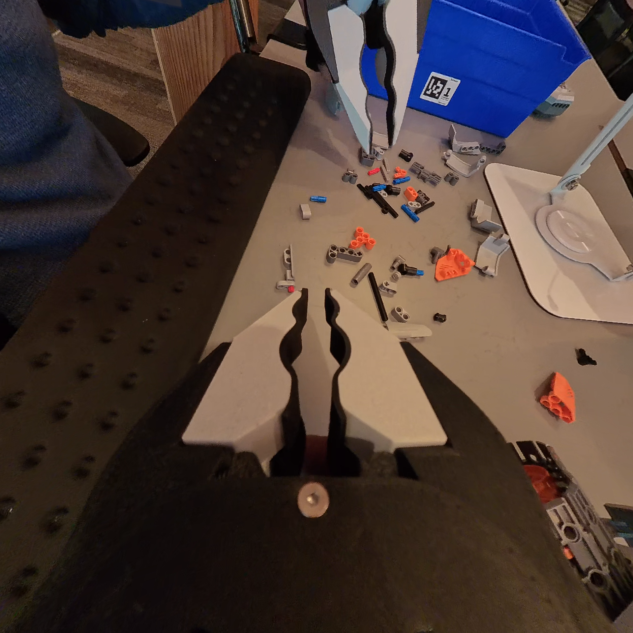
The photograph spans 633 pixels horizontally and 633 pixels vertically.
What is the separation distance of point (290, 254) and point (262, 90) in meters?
0.210

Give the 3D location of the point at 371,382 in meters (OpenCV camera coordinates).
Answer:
(0.016, 0.020, 0.079)

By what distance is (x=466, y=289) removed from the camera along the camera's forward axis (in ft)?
0.847

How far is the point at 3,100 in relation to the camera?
0.489 feet

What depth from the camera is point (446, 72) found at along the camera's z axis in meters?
0.333

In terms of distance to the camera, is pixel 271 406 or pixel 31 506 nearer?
pixel 271 406

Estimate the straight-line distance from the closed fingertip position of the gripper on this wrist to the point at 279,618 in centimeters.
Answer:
12.9

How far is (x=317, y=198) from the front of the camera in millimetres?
261

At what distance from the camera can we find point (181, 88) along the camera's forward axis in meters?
0.631

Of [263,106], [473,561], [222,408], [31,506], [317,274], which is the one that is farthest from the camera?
[263,106]

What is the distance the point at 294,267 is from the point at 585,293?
0.313m

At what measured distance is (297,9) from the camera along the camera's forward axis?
43.1 centimetres

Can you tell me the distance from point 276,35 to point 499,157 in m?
0.358

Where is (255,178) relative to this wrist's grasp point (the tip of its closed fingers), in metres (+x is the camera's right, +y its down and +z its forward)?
(-0.055, -0.108, 0.085)

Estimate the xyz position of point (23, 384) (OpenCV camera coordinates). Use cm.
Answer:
(-15.4, 3.6, 14.0)

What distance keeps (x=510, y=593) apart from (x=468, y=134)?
1.619 ft

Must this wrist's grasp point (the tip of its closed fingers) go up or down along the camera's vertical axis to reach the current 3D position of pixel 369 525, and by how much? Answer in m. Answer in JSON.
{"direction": "down", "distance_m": 0.051}

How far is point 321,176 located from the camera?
282 mm

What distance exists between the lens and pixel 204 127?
247 mm

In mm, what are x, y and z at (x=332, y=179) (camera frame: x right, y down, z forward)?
(17, -147, 284)

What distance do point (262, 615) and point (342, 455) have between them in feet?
0.489

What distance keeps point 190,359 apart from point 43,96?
190 millimetres

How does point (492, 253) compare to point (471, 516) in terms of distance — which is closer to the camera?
point (471, 516)

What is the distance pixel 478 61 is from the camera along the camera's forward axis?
1.040ft

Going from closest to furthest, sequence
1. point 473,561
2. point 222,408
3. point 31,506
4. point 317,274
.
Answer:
1. point 473,561
2. point 222,408
3. point 31,506
4. point 317,274

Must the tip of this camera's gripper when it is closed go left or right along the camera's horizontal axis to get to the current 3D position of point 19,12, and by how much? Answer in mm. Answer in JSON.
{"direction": "left", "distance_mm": 168}

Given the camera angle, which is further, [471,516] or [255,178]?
[255,178]
